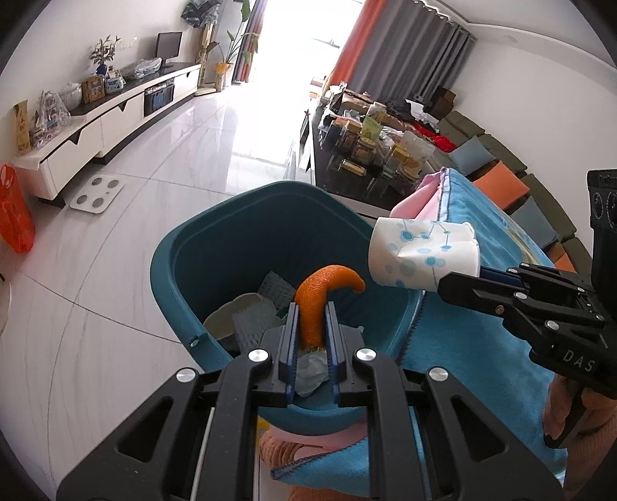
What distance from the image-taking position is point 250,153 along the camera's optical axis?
152.8cm

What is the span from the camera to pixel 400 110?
2204 millimetres

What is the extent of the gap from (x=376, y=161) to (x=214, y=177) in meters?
0.880

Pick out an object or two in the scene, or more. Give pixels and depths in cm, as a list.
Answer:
- teal bin (216, 247): 21.4 cm

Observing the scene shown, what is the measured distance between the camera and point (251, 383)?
0.061 m

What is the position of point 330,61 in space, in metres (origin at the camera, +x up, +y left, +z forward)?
(2.815, -0.296, 2.721)

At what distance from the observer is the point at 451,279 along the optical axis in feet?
0.344

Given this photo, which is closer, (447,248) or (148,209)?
(447,248)

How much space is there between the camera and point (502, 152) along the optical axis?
1564 mm

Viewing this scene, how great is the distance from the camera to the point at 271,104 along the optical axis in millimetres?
2357

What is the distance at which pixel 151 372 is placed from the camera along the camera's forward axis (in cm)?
53.2

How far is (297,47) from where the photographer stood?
2.539 metres

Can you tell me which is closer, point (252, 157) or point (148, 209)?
point (148, 209)

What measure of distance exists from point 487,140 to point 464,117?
0.603 m

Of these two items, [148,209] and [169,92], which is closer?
[148,209]

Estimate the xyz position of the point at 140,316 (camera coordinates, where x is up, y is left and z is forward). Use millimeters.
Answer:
(-225, 574, 629)

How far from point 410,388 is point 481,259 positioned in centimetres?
18.0

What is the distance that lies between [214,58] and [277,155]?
182.9 cm
